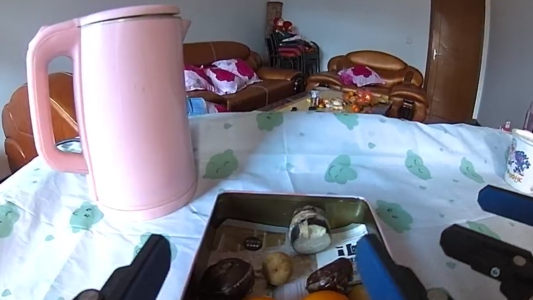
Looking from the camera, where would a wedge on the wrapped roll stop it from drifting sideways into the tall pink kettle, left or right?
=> left
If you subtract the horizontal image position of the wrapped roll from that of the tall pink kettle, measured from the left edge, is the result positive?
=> no
